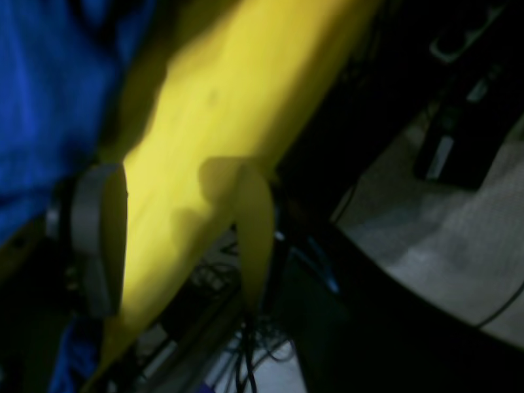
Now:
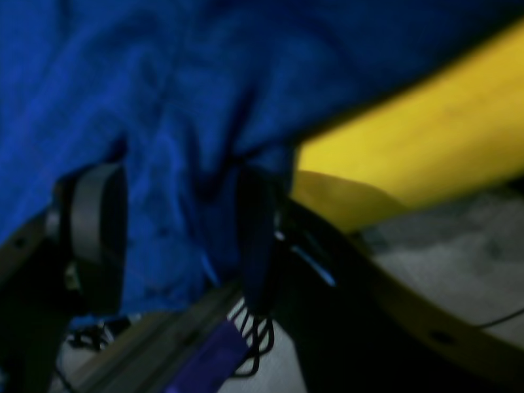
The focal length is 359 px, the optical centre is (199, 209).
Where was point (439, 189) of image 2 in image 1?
[167, 259]
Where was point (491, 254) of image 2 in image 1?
[460, 247]
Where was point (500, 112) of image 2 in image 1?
[156, 214]
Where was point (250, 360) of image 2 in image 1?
out of view
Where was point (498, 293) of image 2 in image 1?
[483, 281]
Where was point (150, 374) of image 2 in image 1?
out of view
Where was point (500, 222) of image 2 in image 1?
[453, 216]
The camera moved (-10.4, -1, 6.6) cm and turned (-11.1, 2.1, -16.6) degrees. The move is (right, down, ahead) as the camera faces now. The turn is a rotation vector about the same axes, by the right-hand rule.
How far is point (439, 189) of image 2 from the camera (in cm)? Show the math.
In image 1: (167, 259)
Lens distortion: small
Without the rotation = (167, 259) rotated by (11.1, -2.1, 16.6) degrees = (151, 177)
Disparity in x = 151 - 439 = -288 px
Pixels from centre = 151 - 199 = -48 px
Depth = (focal length * move right - pixels from centre * move ahead) / disparity = (359 * (-10.4) - (-48) * 6.6) / (-288) = (-3733.6 - (-316.8)) / (-288) = -3416.8 / (-288) = 11.9 cm
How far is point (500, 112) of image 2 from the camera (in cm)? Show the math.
In image 1: (156, 214)
Lens distortion: small
Without the rotation = (156, 214) rotated by (11.1, -2.1, 16.6) degrees = (152, 130)
Disparity in x = 152 - 500 = -348 px
Pixels from centre = 152 - 199 = -47 px
Depth = (focal length * move right - pixels from centre * move ahead) / disparity = (359 * (-10.4) - (-47) * 6.6) / (-348) = (-3733.6 - (-310.2)) / (-348) = -3423.4 / (-348) = 9.8 cm
